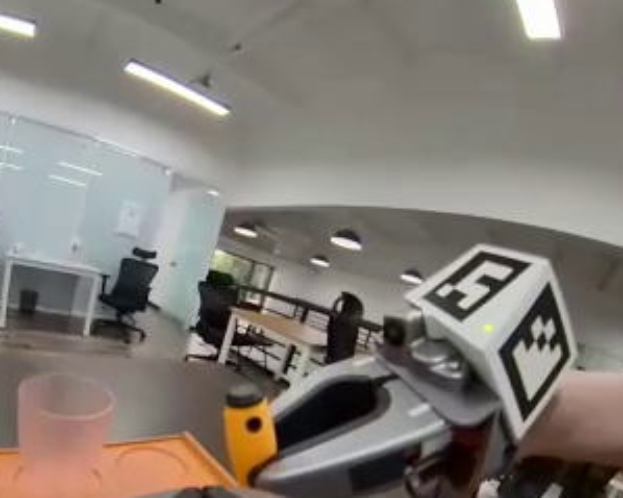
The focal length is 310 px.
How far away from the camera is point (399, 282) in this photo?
15.047 feet

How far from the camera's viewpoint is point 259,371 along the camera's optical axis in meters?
3.320

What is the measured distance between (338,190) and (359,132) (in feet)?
2.118

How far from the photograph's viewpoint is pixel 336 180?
3.526 meters

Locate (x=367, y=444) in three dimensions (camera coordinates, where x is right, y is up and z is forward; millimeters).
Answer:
(32, -87, 132)

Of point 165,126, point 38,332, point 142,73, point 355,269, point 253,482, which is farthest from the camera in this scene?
point 355,269

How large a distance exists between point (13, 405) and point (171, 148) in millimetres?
4153

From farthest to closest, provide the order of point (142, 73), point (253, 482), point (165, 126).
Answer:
1. point (165, 126)
2. point (142, 73)
3. point (253, 482)

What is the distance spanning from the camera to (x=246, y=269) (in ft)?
17.166

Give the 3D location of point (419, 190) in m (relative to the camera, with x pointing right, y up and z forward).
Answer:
(0.943, 0.516, 2.937)

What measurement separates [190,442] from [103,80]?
14.097 ft

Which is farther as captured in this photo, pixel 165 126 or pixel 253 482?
pixel 165 126

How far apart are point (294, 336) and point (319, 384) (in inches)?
82.29

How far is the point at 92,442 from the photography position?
0.155 meters

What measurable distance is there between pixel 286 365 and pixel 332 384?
3.172m

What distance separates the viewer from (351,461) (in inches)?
4.97

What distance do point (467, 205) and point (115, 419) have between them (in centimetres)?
283.3

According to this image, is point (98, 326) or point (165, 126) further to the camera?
point (165, 126)

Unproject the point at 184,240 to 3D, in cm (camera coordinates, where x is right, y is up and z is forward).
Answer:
(-189.8, 19.0, 460.3)

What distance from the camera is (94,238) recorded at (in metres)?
3.151

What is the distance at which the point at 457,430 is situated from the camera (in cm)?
13.6

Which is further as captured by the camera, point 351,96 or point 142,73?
point 351,96

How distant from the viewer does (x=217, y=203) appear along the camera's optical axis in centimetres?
451.9
